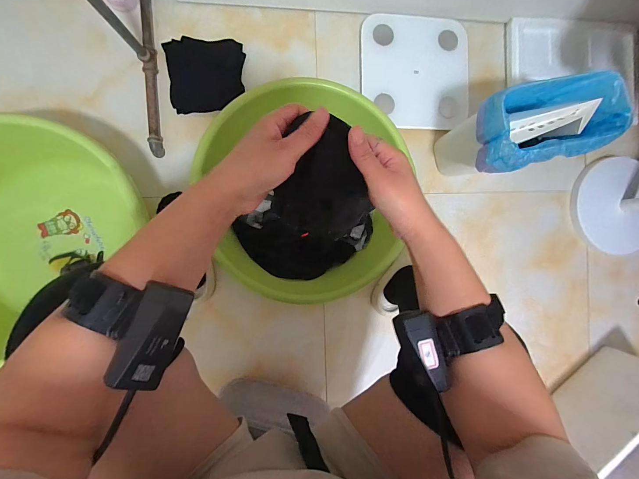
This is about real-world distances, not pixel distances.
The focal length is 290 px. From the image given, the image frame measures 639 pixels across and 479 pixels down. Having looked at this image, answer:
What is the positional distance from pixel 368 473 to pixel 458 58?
0.924m

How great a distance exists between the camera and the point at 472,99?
850 mm

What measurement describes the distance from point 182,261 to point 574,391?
109.8 centimetres

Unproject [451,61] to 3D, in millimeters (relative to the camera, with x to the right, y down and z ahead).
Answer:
(350, -473, 762)

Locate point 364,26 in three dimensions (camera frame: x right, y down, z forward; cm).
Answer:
(11.6, -55.0, 74.0)

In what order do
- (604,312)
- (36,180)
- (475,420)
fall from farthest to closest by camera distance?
(604,312) > (36,180) > (475,420)

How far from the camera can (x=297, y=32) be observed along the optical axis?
73.7 cm

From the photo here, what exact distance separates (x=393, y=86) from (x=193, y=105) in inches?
20.35

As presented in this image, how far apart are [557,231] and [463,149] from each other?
396 mm

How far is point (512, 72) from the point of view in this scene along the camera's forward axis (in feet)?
2.567

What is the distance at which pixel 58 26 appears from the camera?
26.59 inches

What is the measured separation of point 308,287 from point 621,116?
70.7 cm

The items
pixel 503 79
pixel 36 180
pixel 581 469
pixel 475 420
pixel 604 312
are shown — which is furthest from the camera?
pixel 604 312

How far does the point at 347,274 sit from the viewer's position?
0.671 meters

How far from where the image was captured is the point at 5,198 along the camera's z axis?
63.7 cm

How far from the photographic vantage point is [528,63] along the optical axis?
0.775 meters

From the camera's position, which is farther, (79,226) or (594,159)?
(594,159)

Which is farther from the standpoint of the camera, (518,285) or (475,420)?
(518,285)

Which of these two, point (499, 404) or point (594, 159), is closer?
point (499, 404)

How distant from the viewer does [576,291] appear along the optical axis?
83.1cm

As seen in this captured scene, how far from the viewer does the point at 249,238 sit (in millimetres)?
670

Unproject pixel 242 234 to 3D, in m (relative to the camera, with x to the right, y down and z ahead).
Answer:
(-0.177, -0.011, 0.671)

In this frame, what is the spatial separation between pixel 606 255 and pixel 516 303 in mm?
337
